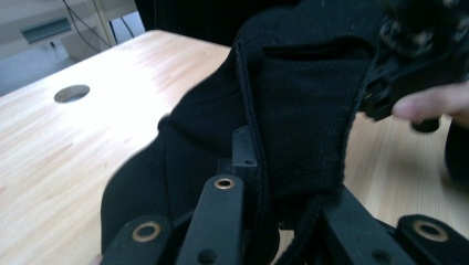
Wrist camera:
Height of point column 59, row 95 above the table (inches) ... 0.0
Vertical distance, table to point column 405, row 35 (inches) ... 5.1
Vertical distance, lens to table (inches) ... 7.8
